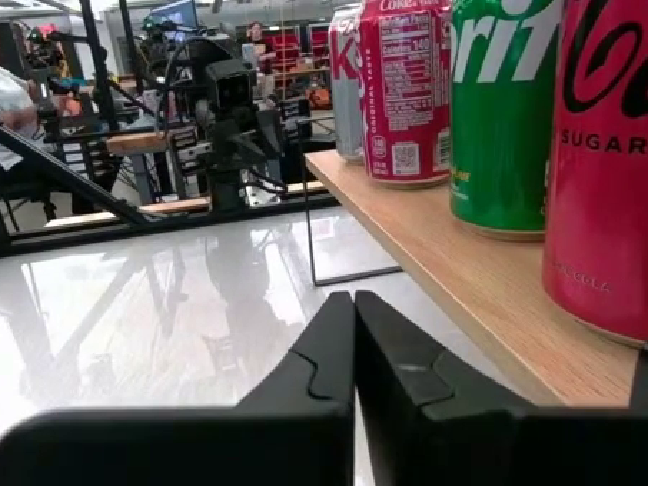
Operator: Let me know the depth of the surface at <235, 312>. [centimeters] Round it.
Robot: roughly 51 centimeters
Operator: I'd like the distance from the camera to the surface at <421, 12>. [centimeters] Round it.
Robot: roughly 27 centimeters
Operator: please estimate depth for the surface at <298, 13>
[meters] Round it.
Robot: roughly 4.57 meters
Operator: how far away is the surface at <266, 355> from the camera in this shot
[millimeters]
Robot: roughly 433 millimeters
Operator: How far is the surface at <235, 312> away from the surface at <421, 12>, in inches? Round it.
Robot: roughly 14 inches
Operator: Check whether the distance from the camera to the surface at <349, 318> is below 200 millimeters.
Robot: yes
